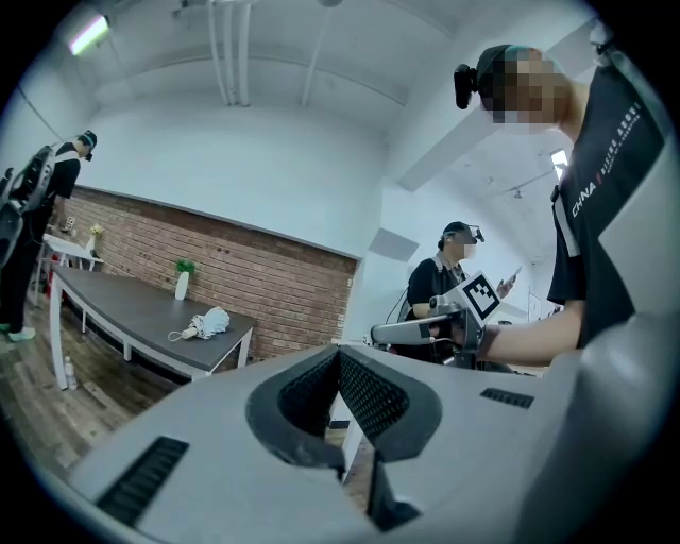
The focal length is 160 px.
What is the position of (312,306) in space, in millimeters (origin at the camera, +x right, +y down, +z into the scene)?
(-213, 308, 1280)

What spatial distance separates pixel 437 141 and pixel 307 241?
3.998ft

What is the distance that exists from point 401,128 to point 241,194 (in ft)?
5.848

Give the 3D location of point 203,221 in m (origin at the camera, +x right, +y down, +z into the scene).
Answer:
(-1.143, -0.401, 1.089)

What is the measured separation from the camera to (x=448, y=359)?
0.178m

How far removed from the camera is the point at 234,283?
1116 millimetres

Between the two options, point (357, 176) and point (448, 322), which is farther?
point (357, 176)

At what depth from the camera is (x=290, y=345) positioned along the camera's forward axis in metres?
1.179

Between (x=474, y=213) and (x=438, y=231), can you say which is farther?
(x=474, y=213)

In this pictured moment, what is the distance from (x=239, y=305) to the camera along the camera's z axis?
1105 millimetres

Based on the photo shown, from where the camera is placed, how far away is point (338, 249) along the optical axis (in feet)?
4.180

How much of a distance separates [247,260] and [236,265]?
0.301 ft

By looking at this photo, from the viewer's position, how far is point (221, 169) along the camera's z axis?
1.059 meters

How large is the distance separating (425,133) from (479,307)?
4.883 feet

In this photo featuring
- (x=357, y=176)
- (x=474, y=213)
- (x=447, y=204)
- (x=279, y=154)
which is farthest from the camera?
(x=474, y=213)

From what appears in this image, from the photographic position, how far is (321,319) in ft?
4.218

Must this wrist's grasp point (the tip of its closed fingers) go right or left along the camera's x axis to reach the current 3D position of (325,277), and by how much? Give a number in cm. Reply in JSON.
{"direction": "left", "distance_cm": 12.1}

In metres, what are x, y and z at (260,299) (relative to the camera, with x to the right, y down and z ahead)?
(-0.607, 0.235, 1.164)

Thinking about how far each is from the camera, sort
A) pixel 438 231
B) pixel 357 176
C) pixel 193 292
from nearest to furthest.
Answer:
pixel 193 292
pixel 357 176
pixel 438 231

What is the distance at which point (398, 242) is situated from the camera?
1.252m

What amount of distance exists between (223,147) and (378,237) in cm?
164.7

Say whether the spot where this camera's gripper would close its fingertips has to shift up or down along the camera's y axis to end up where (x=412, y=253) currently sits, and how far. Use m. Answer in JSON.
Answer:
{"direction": "up", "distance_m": 0.190}

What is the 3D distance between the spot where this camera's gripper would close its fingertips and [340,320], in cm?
128.4

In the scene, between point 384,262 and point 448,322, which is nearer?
point 448,322

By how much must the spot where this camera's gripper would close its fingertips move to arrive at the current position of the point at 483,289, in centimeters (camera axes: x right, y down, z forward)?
(20.0, -2.4, 7.3)

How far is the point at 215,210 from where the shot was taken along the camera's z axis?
1.014 metres

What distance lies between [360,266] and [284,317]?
0.748 meters
